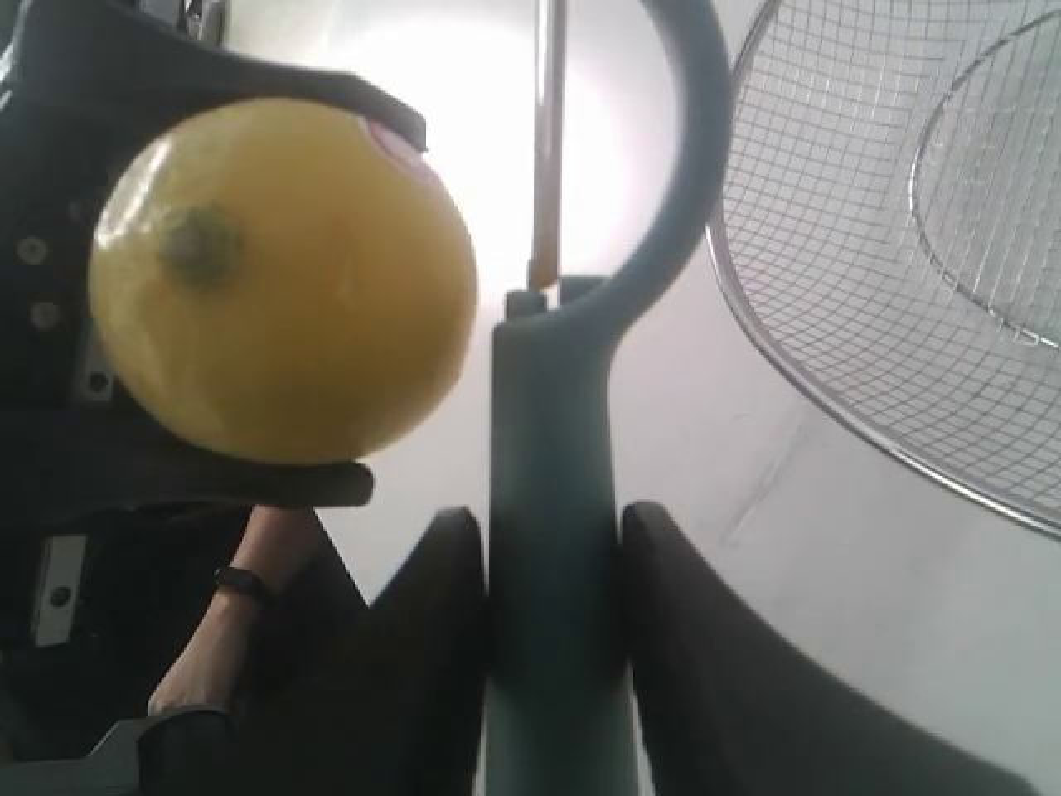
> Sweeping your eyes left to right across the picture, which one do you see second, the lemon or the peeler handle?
The peeler handle
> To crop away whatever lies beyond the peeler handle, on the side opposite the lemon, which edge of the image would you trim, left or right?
Right
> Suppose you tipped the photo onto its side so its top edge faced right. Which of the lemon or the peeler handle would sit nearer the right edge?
The lemon
